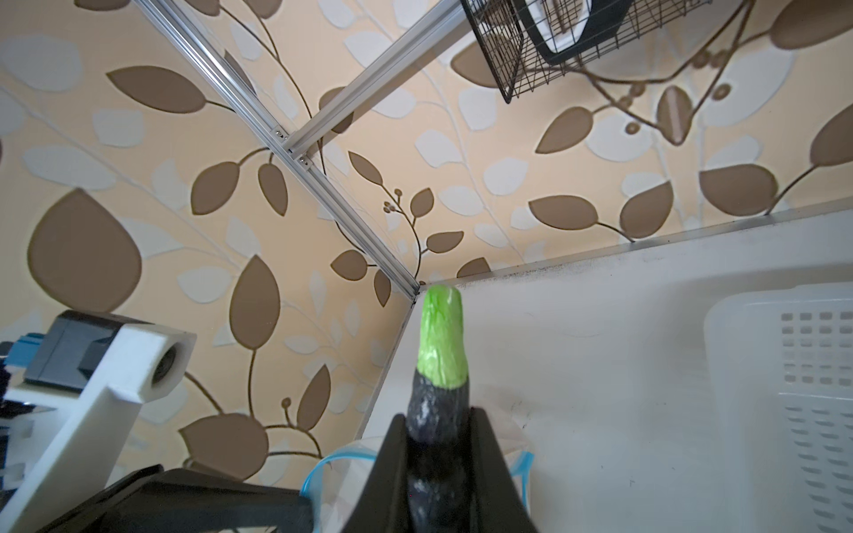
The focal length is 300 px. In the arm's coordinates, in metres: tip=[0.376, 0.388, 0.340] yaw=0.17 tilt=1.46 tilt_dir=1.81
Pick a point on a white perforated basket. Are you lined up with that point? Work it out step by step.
White perforated basket: pixel (785, 369)
Spot straight below the gripper: (434, 430)
Error right in the image ~ 0.189 m
Error up in the image ~ 0.118 m
Image right, in the arm's axes = (cos(yaw), sin(yaw)) = (cos(0.17), sin(0.17)) = (0.986, 0.169)
Image up, in the arm's axes = (-sin(yaw), cos(yaw)) = (-0.169, 0.986)
Move = error right * image right + error up * image up = 0.189 * (0.986, 0.169) + 0.118 * (-0.169, 0.986) = (0.166, 0.148) m
Target = tip + move = (0.376, 0.388) + (0.166, 0.148) = (0.542, 0.536) m
Length of the move = sqrt(0.166**2 + 0.148**2) = 0.222 m
Lined up (within 0.02 m)? 0.222 >= 0.02, so no
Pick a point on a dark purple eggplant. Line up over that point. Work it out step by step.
Dark purple eggplant: pixel (438, 405)
Spot straight below the gripper: (434, 430)
Error right in the image ~ 0.012 m
Error up in the image ~ -0.003 m
Image right, in the arm's axes = (cos(yaw), sin(yaw)) = (cos(0.17), sin(0.17)) = (0.986, 0.169)
Image up, in the arm's axes = (-sin(yaw), cos(yaw)) = (-0.169, 0.986)
Move = error right * image right + error up * image up = 0.012 * (0.986, 0.169) + (-0.003) * (-0.169, 0.986) = (0.012, -0.001) m
Target = tip + move = (0.376, 0.388) + (0.012, -0.001) = (0.388, 0.387) m
Length of the move = sqrt(0.012**2 + (-0.001)**2) = 0.012 m
Lined up already (within 0.02 m)? 0.012 < 0.02, so yes
